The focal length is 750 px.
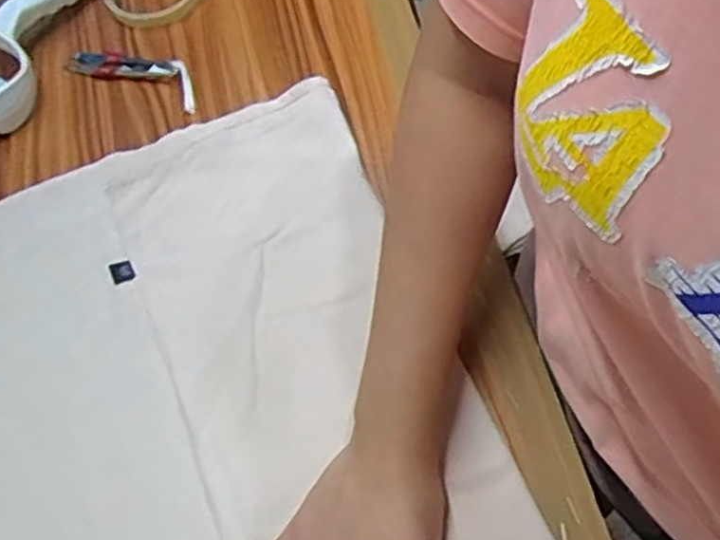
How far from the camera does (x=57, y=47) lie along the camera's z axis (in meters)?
0.667

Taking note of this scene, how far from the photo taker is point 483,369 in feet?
1.585

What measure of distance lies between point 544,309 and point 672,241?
0.202 metres

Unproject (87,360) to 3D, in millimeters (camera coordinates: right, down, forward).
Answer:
(-180, 59, 527)

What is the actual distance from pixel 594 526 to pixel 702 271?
0.273m

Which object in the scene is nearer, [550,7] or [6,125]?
[550,7]

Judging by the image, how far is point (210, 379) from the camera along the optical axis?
0.500 meters

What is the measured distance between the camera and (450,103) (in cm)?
38.8

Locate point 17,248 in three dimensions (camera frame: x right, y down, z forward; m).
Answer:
(-0.243, -0.017, 0.565)

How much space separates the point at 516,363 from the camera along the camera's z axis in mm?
483

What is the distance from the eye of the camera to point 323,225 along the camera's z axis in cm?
54.7

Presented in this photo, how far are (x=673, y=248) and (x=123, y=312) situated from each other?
416mm

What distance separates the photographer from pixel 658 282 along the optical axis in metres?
0.217

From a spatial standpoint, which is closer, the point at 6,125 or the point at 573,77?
the point at 573,77

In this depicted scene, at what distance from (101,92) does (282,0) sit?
0.571ft

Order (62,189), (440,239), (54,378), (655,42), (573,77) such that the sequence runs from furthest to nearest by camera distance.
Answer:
(62,189) > (54,378) > (440,239) > (573,77) > (655,42)

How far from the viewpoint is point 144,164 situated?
59.1 centimetres

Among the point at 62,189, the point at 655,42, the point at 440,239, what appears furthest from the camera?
the point at 62,189

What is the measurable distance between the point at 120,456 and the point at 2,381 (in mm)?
100

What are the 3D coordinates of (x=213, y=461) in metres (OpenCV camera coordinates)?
(-0.086, 0.114, 0.470)

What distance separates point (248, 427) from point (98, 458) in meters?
0.096

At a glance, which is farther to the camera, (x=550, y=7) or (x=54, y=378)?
(x=54, y=378)

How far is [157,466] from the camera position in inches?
18.99
